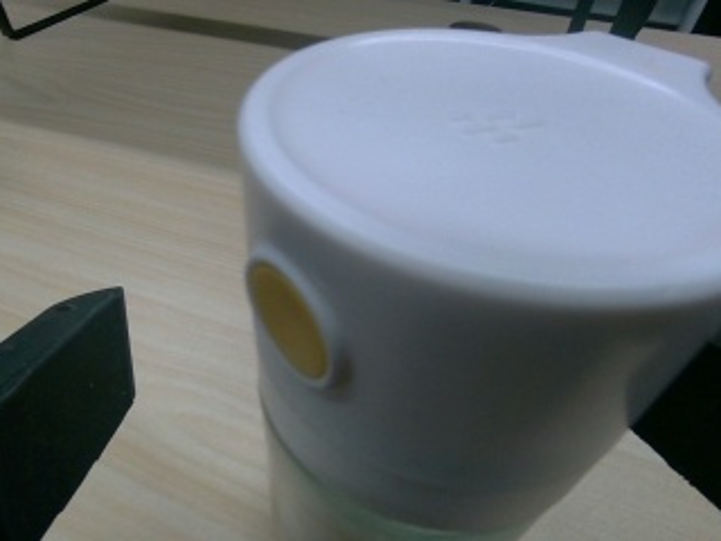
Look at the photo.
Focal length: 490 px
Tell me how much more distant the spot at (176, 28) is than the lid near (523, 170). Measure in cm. 41.5 cm.
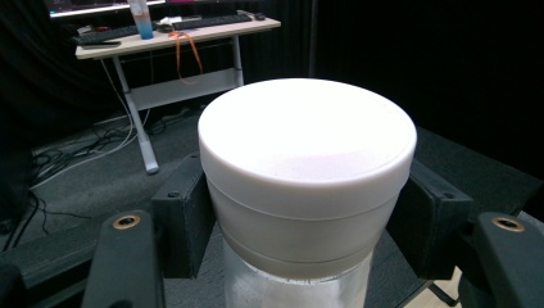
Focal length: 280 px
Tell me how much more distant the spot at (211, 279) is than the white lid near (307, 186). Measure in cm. 13.0 cm.
